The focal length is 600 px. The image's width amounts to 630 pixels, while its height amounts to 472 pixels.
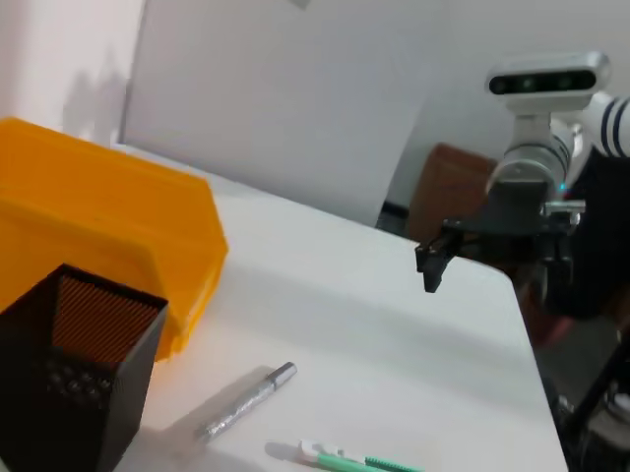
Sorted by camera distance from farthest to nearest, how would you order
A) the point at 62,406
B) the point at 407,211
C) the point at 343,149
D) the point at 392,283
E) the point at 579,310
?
the point at 407,211 > the point at 579,310 > the point at 343,149 > the point at 392,283 > the point at 62,406

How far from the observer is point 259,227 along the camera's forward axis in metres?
0.732

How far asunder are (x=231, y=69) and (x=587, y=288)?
0.802m

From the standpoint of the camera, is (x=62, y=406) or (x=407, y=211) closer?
(x=62, y=406)

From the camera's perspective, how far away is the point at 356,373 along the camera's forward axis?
538 mm

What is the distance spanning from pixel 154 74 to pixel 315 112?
22.9cm

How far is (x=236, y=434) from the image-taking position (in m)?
0.438

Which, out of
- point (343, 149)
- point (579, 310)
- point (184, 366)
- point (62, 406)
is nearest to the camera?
point (62, 406)

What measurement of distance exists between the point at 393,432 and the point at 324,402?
60mm

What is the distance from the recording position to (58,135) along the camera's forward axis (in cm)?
51.4

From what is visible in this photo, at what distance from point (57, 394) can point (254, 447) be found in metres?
0.159

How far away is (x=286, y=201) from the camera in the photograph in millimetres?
827

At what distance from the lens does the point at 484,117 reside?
2.498 meters

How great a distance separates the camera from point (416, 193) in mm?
2566

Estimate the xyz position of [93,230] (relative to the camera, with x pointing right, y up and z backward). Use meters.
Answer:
(-0.143, 0.005, -0.400)

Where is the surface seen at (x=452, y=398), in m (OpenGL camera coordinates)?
(0.130, -0.145, -0.545)

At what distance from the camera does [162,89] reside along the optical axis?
33.09 inches

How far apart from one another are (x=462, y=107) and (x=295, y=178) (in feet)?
5.924

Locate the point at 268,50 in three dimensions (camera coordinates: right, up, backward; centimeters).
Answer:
(-5.4, 25.1, -80.2)

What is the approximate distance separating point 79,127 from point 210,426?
47.5 cm

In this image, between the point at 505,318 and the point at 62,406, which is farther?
the point at 505,318

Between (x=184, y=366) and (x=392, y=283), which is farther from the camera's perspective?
(x=392, y=283)

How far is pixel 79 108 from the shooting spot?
734mm
